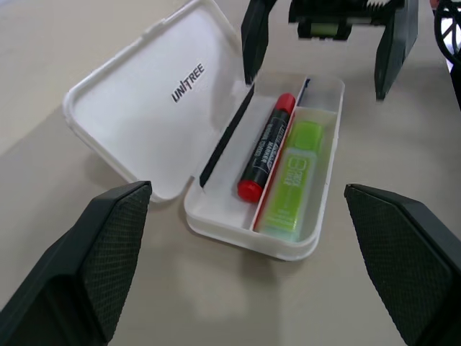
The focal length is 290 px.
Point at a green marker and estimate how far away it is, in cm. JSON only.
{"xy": [281, 223], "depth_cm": 17.7}
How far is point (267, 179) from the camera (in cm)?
20.3
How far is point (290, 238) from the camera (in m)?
0.169
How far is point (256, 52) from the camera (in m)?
0.212
